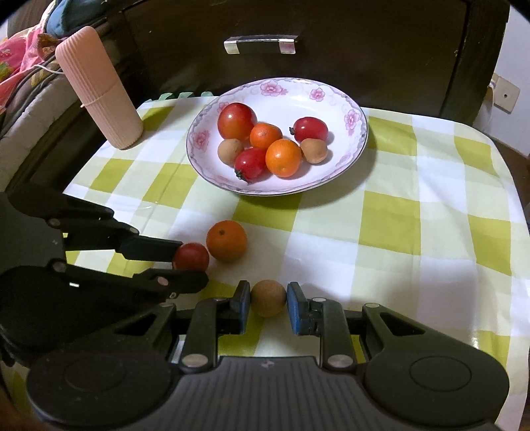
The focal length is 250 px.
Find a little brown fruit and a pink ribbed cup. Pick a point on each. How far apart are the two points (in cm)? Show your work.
Little brown fruit: at (267, 297), depth: about 15.0 cm
Pink ribbed cup: at (99, 90), depth: about 21.3 cm
Offset in the image plane: about 29.7 cm
Depth offset = 21.3 - 15.0 = 6.3 cm
Straight-line distance = sqrt(offset in the image plane^2 + depth offset^2) = sqrt(29.7^2 + 6.3^2) = 30.4 cm
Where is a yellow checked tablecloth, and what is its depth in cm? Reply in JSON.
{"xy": [414, 232], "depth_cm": 18.9}
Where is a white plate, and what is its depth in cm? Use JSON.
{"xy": [356, 133], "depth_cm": 21.8}
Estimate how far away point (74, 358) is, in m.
0.044
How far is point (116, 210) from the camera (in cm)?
25.1
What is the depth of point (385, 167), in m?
0.227
